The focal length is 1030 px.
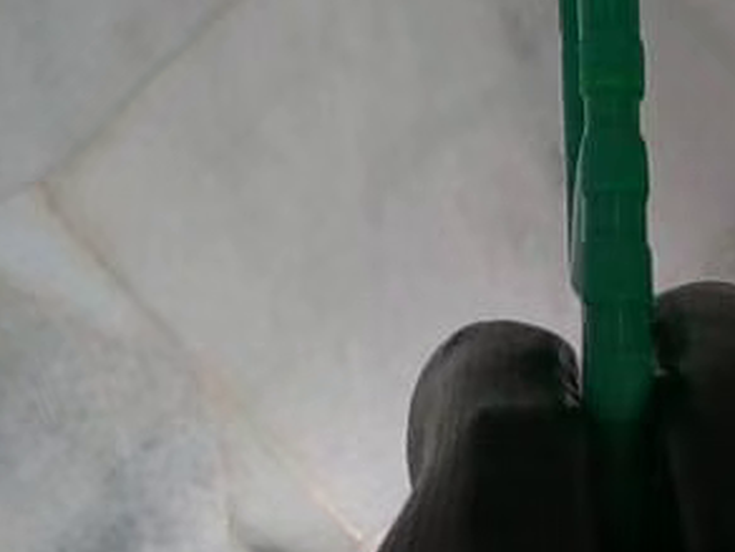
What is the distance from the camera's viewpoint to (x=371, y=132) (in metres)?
0.637

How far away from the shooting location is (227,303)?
2.215ft

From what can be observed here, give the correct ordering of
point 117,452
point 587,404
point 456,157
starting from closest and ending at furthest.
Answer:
1. point 587,404
2. point 456,157
3. point 117,452

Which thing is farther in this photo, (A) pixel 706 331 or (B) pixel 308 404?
(B) pixel 308 404

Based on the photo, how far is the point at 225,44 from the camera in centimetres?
65.6

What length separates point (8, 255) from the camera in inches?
28.07

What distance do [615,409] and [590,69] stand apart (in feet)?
0.094

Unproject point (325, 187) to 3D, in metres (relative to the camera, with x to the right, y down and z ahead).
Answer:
(-0.024, -0.053, 0.649)

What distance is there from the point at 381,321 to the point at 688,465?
0.581 metres

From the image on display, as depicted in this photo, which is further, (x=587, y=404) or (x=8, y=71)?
(x=8, y=71)

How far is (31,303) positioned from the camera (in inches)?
28.07

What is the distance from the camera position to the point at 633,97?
84 millimetres

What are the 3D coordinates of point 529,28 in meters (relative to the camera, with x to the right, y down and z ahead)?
(0.096, -0.145, 0.604)

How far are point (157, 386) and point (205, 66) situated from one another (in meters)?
0.207

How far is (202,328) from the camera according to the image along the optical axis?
0.682 m

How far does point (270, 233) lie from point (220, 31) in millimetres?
126

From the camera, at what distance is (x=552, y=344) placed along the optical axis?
0.089 m

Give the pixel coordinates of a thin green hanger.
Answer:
[602,3]
